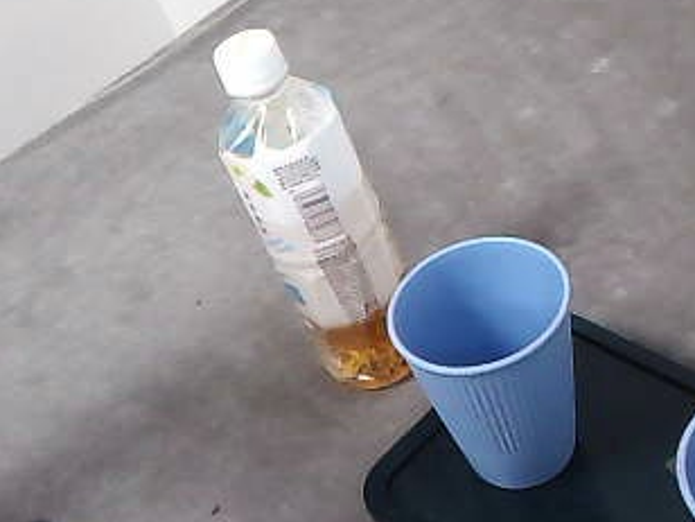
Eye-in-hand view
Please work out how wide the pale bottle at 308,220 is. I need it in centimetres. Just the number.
6.1
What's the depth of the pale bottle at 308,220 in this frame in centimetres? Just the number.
48.6
